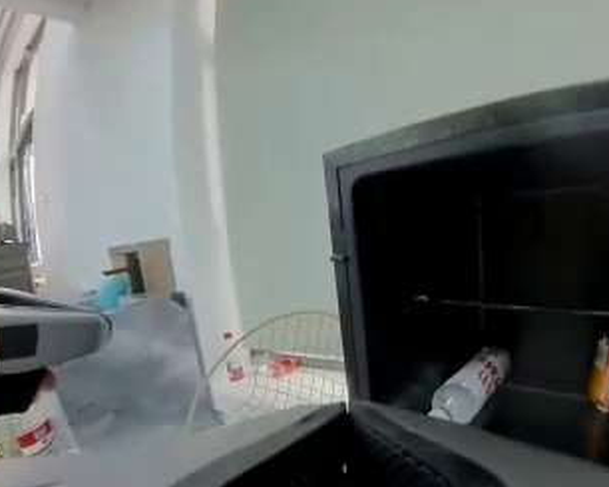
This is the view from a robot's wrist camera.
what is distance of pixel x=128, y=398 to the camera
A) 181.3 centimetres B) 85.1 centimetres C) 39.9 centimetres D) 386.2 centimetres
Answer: B) 85.1 centimetres
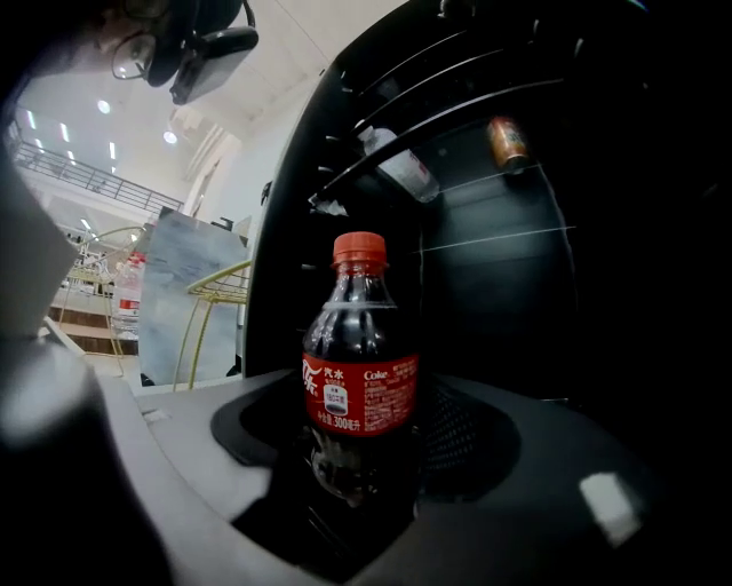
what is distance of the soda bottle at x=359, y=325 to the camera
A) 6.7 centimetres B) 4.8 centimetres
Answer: A) 6.7 centimetres
